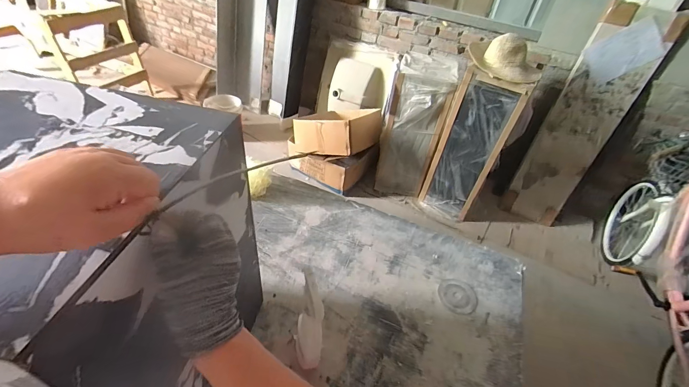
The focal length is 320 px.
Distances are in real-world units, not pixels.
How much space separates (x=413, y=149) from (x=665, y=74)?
3.783 ft

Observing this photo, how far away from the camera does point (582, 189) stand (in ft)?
5.77

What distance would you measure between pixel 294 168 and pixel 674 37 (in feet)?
6.28

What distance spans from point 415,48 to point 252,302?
6.008ft

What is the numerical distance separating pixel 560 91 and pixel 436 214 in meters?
0.89

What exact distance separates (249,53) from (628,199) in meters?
2.53

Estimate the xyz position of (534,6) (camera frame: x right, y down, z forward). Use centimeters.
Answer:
(98.1, -97.0, 166.5)

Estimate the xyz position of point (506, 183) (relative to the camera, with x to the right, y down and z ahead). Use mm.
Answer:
(996, -64, 1977)

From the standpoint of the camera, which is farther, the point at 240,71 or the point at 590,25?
the point at 240,71

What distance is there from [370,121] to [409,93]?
383mm

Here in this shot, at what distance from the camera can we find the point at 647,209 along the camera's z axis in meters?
1.48

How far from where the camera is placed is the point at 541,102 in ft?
5.63

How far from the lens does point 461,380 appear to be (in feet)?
2.31

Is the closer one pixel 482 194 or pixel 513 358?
pixel 513 358

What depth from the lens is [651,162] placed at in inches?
54.77

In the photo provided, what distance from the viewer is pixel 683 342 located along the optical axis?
49.58 inches

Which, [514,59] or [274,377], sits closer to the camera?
[274,377]

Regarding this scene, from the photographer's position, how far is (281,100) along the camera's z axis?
91.85 inches

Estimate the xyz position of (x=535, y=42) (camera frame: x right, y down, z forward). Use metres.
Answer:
(1.009, -0.800, 1.700)

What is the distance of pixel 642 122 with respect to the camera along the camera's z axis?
1.54 meters

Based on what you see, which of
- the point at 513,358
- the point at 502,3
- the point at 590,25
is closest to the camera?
the point at 513,358

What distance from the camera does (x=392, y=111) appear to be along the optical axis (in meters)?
1.74

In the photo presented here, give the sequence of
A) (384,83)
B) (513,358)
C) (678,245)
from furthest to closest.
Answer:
(384,83) > (678,245) > (513,358)
